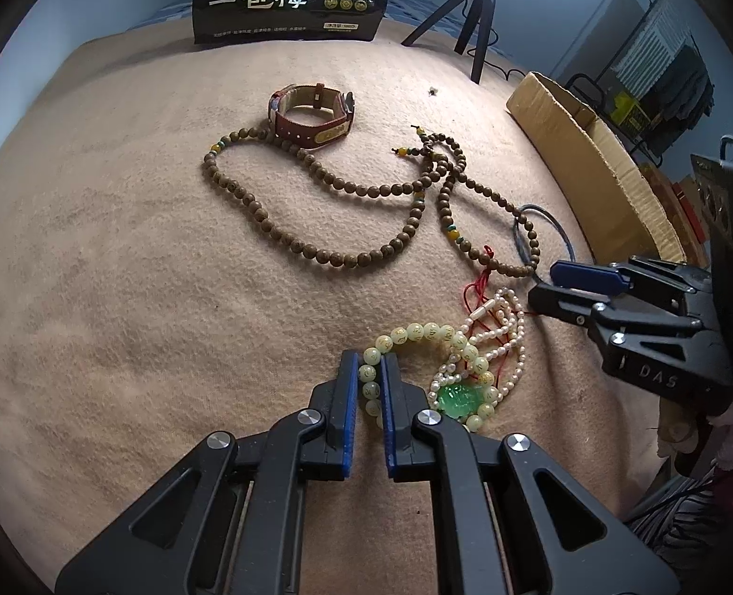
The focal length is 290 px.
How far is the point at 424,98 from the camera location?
22.6 centimetres

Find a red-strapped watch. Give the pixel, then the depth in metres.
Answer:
(314, 117), 0.176 metres

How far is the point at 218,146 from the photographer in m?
0.142

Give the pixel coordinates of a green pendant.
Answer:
(458, 398)

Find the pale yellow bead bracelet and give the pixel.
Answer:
[415, 331]

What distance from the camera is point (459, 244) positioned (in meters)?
0.157

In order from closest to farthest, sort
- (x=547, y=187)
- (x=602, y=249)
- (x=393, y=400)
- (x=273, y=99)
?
(x=393, y=400)
(x=273, y=99)
(x=602, y=249)
(x=547, y=187)

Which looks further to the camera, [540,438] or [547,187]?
[547,187]

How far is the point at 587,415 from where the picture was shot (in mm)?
143

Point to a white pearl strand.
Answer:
[505, 329]

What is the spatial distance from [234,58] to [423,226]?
26.0cm

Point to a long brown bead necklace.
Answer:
(319, 249)

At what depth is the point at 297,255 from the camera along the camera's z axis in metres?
0.133

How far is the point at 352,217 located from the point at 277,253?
0.044 m

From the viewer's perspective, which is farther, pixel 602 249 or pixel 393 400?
pixel 602 249

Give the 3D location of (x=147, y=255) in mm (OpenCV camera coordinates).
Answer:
(-107, -20, 112)

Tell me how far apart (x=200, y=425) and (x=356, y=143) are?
0.182 m

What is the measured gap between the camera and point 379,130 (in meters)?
0.185

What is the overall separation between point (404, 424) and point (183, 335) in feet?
0.314

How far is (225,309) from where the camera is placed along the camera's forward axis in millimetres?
115

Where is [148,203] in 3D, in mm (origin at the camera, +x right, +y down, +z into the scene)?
(-120, -51, 121)

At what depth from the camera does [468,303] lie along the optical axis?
147 mm

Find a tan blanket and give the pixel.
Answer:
(106,272)
